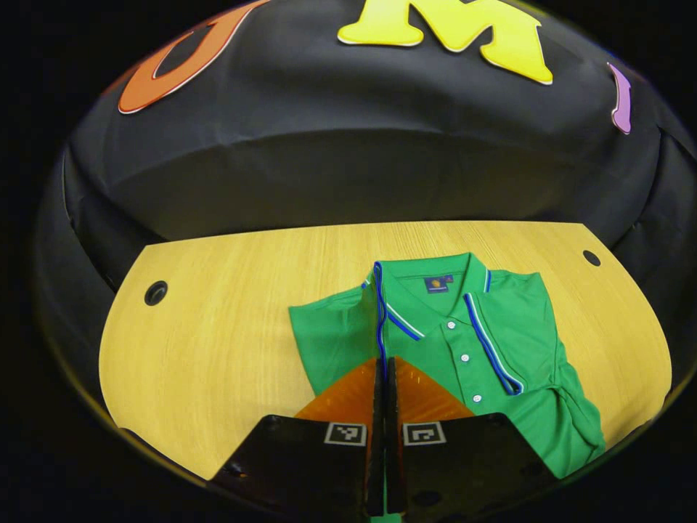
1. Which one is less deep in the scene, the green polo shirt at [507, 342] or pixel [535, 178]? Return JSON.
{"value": "green polo shirt at [507, 342]"}
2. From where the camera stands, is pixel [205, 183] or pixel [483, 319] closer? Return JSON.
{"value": "pixel [483, 319]"}
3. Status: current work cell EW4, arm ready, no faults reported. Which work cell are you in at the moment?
EW4
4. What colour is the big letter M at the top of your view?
Yellow
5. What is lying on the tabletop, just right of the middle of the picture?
It is a green polo shirt with blue and white trim.
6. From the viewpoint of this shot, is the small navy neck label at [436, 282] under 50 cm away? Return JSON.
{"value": true}
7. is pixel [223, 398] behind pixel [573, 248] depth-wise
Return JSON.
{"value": false}
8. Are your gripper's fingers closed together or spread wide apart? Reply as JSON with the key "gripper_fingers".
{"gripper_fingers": "closed together"}
